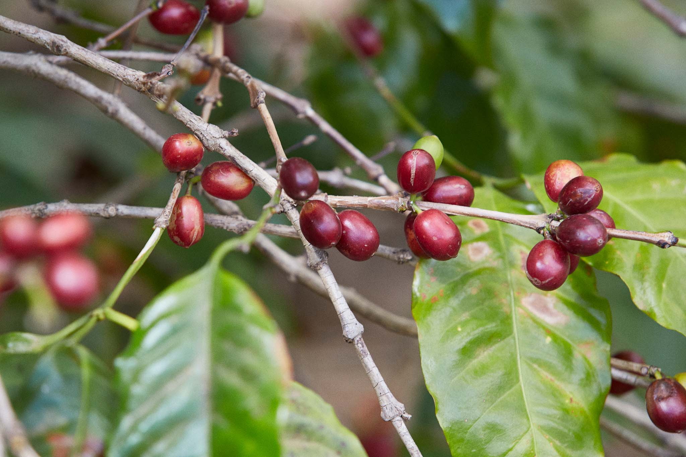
is the camera less than 29 centimetres away from the cluster of coffee cherries located at (571,227)

Yes

What's the 3D distance the dark red coffee cherry located at (72,280) to the cluster of coffee cherries located at (571,227)?

About 13.4 centimetres

Give the depth of the dark red coffee cherry located at (72,280) relative to the camera.

About 19.0 centimetres

Camera-to-surface at (350,240) range?

About 16.7 centimetres

please estimate depth for the surface at (34,219)

About 19.1 centimetres

Compare the depth of the surface at (513,314) and the surface at (181,349); which is closer to the camera?

The surface at (181,349)

How far does the surface at (34,219) sit from the surface at (181,349)?

About 7.7 centimetres

Estimate how far the surface at (513,314) lies from the surface at (350,240) in the physical scene.

About 5.3 centimetres

